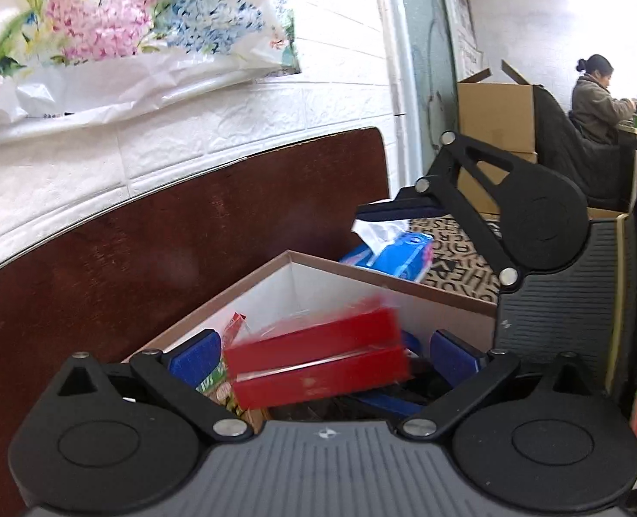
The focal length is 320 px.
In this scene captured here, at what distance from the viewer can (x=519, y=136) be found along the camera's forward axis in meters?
1.036

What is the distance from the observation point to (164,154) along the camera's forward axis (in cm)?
28.2

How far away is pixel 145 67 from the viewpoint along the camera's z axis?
208mm

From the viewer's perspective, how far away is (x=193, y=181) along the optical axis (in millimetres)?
286

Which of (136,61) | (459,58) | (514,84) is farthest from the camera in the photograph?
(459,58)

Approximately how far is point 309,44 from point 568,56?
103.82 inches

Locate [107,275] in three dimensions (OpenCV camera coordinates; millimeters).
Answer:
(-175, 15, 225)

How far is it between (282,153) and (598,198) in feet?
6.057

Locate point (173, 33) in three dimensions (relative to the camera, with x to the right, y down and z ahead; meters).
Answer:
(-0.133, -0.204, 0.217)

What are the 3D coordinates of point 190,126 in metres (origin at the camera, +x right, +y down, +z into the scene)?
(-0.136, -0.139, 0.301)

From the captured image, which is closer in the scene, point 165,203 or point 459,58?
point 165,203

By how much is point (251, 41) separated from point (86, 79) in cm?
17.4

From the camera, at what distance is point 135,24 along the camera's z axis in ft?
0.593

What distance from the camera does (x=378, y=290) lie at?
0.321 m

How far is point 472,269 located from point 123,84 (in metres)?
0.544

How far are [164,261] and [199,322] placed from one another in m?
0.069

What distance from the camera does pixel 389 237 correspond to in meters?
0.470

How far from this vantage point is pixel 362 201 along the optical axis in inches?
21.85

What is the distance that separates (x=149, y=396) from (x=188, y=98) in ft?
1.026

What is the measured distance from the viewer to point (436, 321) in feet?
0.932

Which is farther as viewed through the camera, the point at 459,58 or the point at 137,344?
the point at 459,58

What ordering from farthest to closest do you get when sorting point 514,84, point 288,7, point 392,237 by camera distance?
point 514,84 > point 392,237 > point 288,7

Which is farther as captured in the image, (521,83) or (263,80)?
(521,83)
